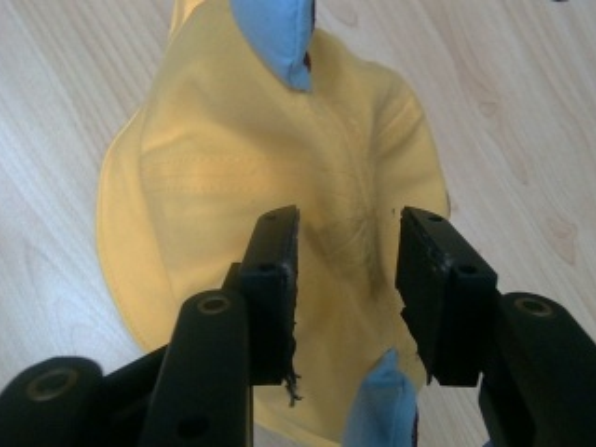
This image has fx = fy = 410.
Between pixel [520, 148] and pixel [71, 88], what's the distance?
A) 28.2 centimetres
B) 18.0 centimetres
A)
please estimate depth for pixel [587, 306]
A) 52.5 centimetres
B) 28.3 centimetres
B)
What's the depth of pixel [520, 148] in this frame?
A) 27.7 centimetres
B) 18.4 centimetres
A)
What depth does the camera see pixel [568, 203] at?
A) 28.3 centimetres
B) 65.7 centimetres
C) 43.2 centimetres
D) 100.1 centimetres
A)
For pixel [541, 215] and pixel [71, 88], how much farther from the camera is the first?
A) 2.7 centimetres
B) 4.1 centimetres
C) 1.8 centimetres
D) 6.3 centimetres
D)
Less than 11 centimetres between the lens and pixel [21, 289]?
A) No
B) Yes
A)
